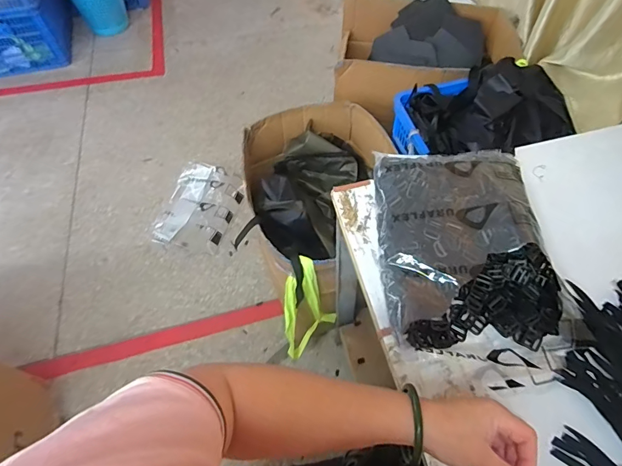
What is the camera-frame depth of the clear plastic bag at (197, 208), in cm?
149.1
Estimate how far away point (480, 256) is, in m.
0.59
